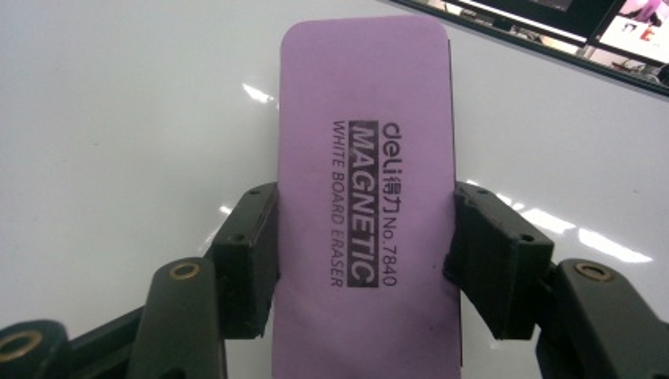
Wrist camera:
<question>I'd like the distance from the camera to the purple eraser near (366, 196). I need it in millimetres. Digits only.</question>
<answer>96</answer>
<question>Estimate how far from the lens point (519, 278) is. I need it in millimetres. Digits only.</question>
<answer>69</answer>
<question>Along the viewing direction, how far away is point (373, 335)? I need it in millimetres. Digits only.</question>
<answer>96</answer>
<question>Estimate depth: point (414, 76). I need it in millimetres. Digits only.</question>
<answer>96</answer>
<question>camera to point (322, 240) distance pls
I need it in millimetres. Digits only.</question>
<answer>97</answer>
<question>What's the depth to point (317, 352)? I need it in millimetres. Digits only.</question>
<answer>96</answer>
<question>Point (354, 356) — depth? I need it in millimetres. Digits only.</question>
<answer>96</answer>
